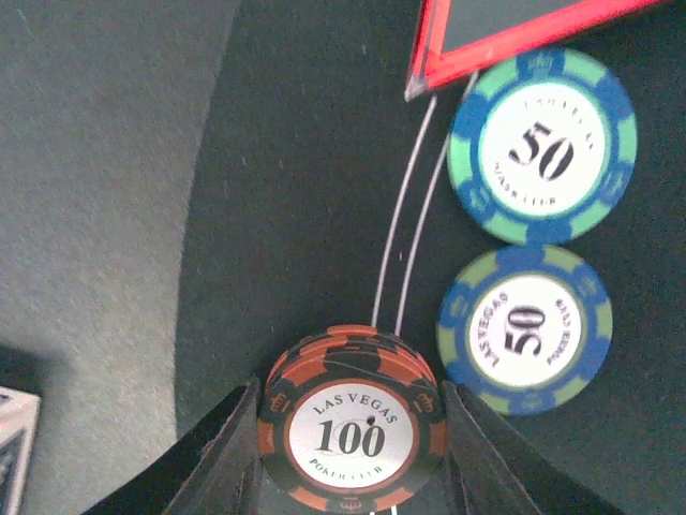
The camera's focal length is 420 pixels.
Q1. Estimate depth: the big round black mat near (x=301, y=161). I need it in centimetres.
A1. 9.0cm.

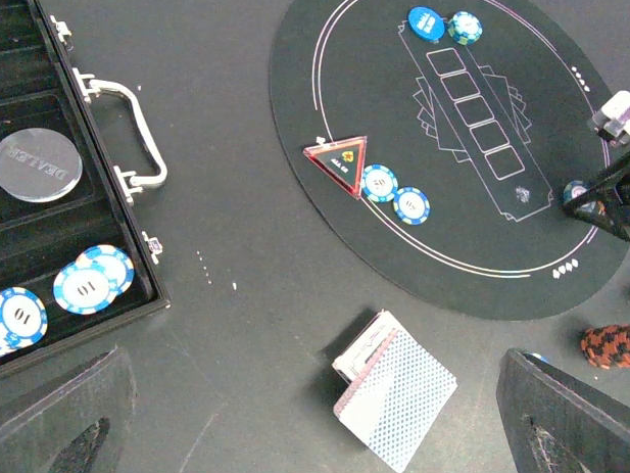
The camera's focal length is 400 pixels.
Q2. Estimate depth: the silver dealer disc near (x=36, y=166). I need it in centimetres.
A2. 31.0cm.

